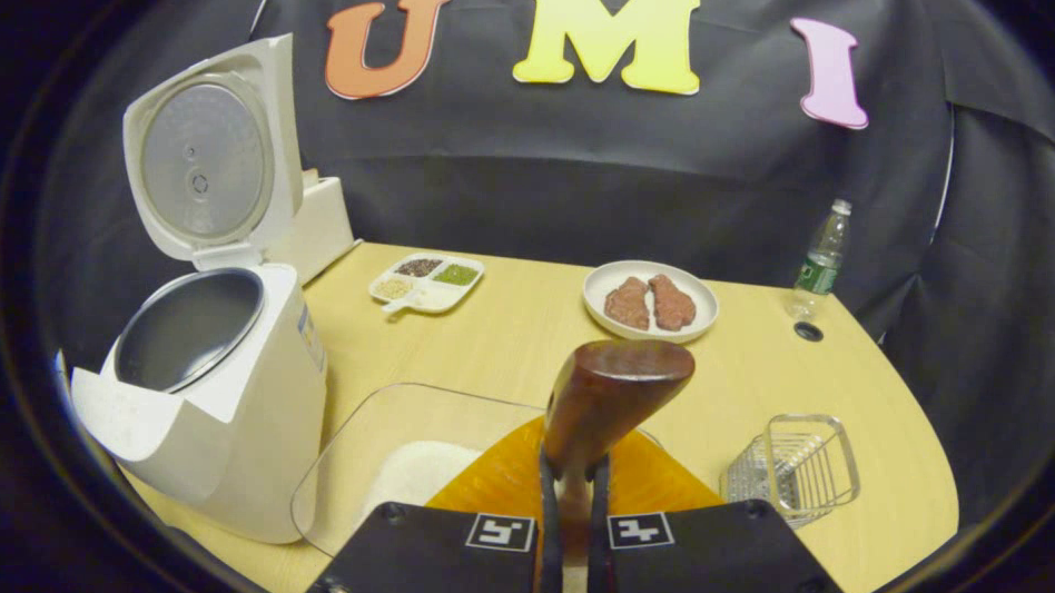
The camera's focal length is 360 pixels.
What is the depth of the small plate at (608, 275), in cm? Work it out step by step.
Real size ≈ 20.4 cm
Opposite edges: (583, 293), (718, 308)
Size in the image = √((718 − 583)² + (308 − 293)²) = 136 px
Depth = focal length × real size ÷ size in the image = 360 × 20.4 ÷ 136 = 54.0 cm
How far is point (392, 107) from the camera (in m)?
0.588
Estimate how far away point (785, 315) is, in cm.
50.9
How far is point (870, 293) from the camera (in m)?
0.681
